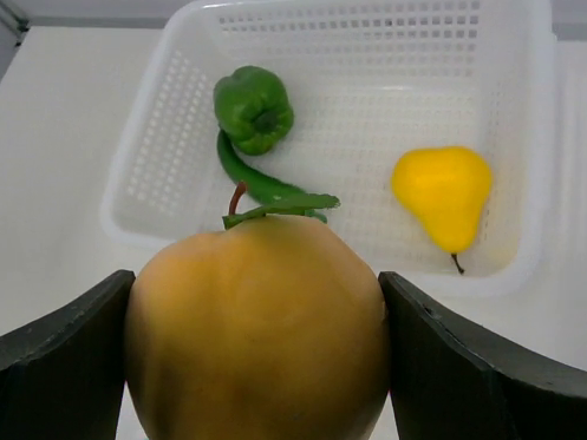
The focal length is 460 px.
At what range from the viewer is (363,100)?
482mm

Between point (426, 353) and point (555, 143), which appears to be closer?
point (426, 353)

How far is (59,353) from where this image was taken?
0.277 feet

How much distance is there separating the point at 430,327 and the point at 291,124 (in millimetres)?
388

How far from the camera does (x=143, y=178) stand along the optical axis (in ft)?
1.408

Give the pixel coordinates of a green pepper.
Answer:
[254, 109]

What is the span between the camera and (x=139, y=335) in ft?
0.367

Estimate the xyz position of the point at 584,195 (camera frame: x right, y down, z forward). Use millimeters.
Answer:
(243, -21, 395)

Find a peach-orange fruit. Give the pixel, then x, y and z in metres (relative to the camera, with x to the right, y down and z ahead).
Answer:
(258, 345), at (-0.008, 0.028, 0.103)

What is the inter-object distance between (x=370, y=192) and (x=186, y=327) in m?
0.355

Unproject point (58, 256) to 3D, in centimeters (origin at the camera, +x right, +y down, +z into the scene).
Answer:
(-27.4, 4.3, 52.4)

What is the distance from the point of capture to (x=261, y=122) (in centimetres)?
44.9

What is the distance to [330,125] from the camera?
0.483 m

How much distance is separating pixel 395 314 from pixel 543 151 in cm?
24.2

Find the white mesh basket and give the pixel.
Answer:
[508, 85]

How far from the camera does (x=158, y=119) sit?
0.445 meters

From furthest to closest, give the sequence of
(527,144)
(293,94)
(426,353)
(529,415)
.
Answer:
(293,94)
(527,144)
(426,353)
(529,415)

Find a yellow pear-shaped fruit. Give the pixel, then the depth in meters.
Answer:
[443,191], 0.359 meters

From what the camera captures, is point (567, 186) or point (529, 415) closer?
point (529, 415)

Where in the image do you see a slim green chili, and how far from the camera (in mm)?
(266, 182), 448 mm

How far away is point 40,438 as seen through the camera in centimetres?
7.7

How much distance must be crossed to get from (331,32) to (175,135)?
18.3cm
